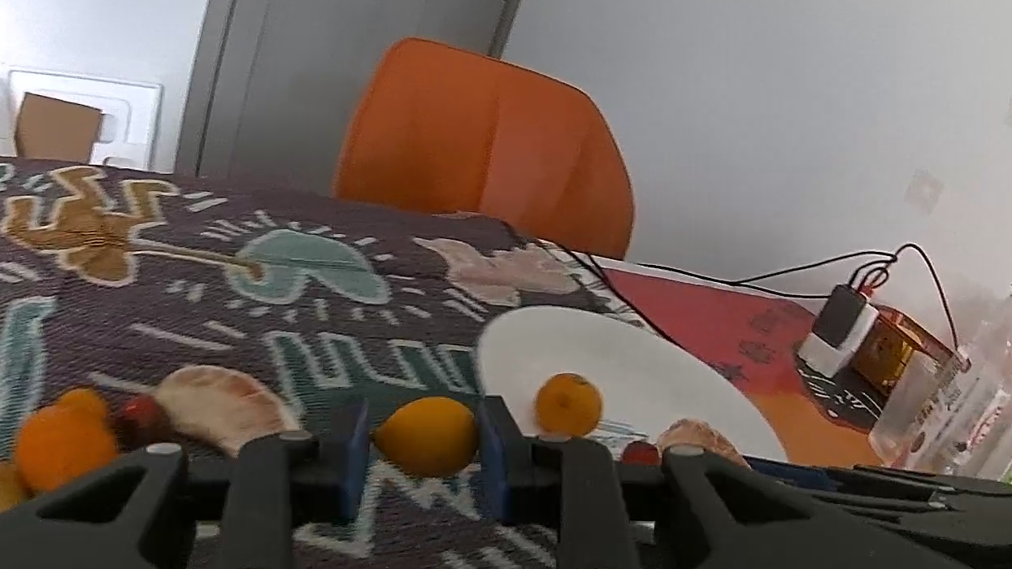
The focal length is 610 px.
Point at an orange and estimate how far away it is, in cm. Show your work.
Position in the image: (567, 404)
Endpoints: (535, 399), (602, 409)
Size in the image = sqrt((602 - 535)**2 + (409 - 399)**2) = 68 px
True size ~ 3.8 cm
Distance from the camera = focal length * true size / size in the image = 610 * 3.8 / 68 = 34.1 cm
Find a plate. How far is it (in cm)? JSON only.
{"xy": [649, 382], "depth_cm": 38.9}
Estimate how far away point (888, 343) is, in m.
0.59
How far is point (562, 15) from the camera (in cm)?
153.5
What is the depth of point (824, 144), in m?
0.83
